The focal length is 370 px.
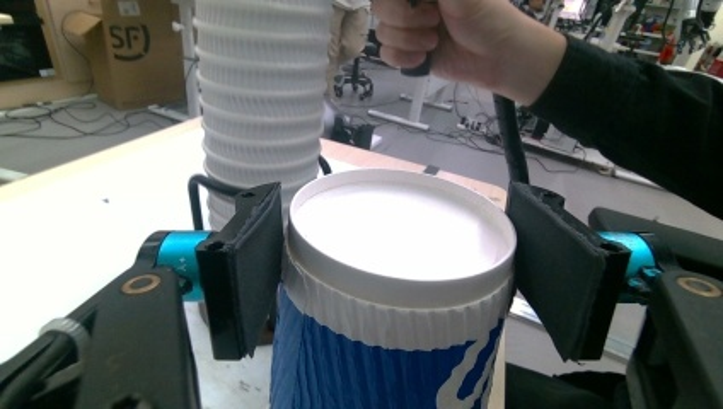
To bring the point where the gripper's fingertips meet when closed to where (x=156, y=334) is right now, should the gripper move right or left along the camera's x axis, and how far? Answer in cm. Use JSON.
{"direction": "left", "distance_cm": 4.0}

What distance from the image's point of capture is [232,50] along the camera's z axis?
19.6cm

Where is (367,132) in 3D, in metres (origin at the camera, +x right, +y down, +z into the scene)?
(0.032, -0.401, 2.058)

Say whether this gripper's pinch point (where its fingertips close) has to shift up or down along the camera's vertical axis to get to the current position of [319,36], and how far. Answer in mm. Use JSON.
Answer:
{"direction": "up", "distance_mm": 104}

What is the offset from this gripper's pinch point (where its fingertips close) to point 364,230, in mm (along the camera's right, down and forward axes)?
(-9, -1, -20)

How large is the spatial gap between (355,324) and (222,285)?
0.028 m

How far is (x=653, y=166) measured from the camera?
0.313 meters

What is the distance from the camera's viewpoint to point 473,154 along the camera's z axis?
8.519 ft

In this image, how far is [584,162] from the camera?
8.716 feet

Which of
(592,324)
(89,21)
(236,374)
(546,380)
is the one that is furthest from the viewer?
(89,21)

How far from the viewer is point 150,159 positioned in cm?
51.4

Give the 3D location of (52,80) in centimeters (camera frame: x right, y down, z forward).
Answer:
(-189.3, -75.5, 224.3)

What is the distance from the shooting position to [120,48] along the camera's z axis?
217.2cm

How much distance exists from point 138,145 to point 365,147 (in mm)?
1606

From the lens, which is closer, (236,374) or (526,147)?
(236,374)

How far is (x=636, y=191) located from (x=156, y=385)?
2.964 metres

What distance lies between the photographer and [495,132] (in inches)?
113.82

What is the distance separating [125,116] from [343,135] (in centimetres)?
135.9

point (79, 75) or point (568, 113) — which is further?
point (79, 75)

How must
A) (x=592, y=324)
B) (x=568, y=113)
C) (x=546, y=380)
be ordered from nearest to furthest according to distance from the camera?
(x=592, y=324)
(x=568, y=113)
(x=546, y=380)

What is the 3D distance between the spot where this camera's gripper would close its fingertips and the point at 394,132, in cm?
270.3

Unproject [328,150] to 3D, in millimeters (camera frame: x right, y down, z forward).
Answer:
(-59, -94, 649)

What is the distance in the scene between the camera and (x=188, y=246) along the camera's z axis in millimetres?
82

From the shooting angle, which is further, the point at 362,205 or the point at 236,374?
the point at 236,374

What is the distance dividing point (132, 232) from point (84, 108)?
8.072 feet

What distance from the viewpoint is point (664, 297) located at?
62 millimetres

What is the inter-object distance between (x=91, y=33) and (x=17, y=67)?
1.475ft
